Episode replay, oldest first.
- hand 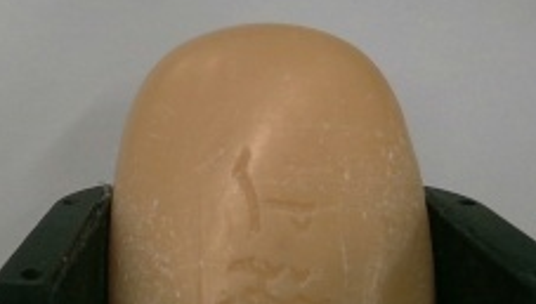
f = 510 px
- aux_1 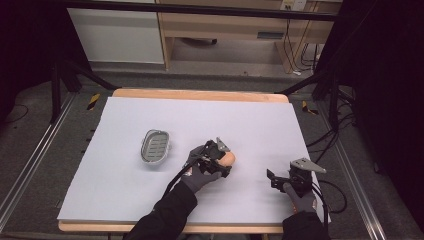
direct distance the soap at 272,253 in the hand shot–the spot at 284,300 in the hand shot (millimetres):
7
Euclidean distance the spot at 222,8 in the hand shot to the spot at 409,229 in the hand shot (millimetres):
112
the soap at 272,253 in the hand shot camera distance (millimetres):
74
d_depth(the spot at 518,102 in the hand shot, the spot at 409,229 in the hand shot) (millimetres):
80
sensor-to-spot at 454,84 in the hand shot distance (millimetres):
164
